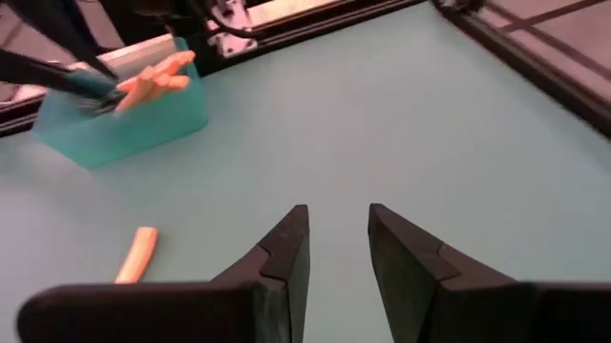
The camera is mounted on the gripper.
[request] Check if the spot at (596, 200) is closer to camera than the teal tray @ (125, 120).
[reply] Yep
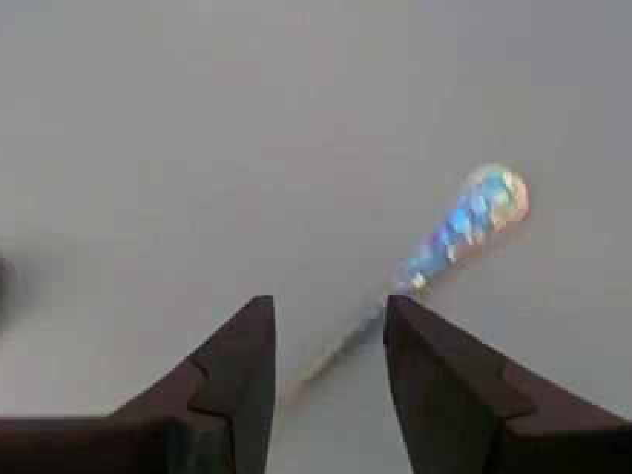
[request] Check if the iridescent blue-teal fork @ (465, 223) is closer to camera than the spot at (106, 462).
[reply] Nope
